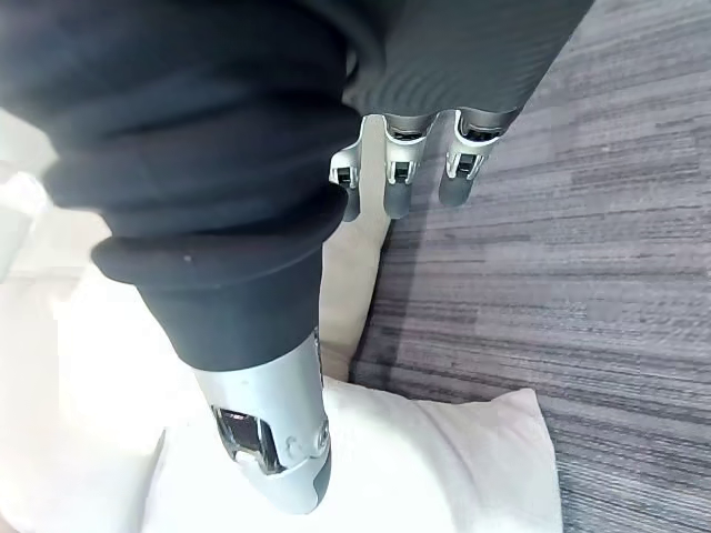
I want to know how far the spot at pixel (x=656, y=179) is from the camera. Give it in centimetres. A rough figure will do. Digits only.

41

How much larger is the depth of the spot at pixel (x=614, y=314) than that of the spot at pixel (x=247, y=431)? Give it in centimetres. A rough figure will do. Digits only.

32

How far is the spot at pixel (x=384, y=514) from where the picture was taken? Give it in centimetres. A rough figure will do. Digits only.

24

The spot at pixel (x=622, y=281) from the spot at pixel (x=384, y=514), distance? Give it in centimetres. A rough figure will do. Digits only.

37

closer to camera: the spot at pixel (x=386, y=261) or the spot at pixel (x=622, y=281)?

spot at pixel (x=622, y=281)

